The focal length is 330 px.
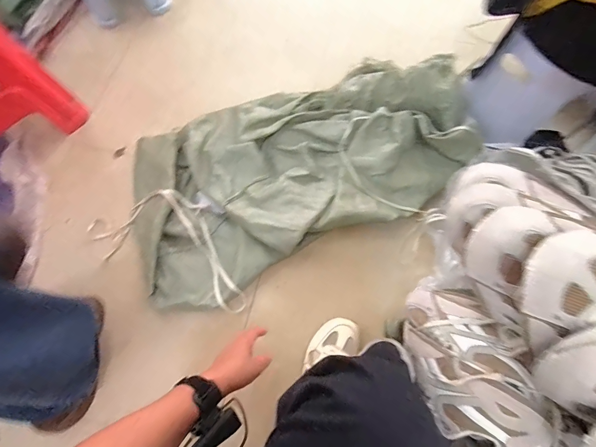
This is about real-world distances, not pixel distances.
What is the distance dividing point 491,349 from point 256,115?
67.7 cm

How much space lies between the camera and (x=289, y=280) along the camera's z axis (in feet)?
2.516

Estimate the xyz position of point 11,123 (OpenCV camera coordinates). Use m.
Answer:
(-0.672, -0.234, 0.784)

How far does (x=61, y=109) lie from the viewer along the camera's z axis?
34.33 inches

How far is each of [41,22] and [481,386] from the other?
4.448 feet

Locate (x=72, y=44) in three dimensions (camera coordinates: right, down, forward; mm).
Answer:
(-682, -541, 1014)

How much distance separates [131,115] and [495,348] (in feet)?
2.970

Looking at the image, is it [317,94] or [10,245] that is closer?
[10,245]

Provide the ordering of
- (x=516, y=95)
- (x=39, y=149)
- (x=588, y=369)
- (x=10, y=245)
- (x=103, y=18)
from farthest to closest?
(x=103, y=18) > (x=39, y=149) > (x=516, y=95) > (x=10, y=245) > (x=588, y=369)

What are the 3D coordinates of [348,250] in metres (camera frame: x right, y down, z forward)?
(0.119, 0.064, 0.786)

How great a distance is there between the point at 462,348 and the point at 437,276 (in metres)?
0.236

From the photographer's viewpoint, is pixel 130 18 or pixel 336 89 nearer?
pixel 336 89

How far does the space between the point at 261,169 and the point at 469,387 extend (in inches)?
23.83

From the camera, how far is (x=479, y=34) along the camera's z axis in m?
1.075

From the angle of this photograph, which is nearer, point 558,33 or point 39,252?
point 558,33

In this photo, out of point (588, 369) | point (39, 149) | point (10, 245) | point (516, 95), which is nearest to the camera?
point (588, 369)

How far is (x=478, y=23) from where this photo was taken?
1.065 metres

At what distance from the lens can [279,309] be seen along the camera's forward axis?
748mm

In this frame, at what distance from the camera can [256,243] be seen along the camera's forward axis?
74.7 cm

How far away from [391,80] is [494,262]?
2.005ft

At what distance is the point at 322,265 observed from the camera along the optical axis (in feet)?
2.558

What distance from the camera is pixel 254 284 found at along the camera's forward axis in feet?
2.456

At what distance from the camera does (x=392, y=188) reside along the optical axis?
0.805 meters
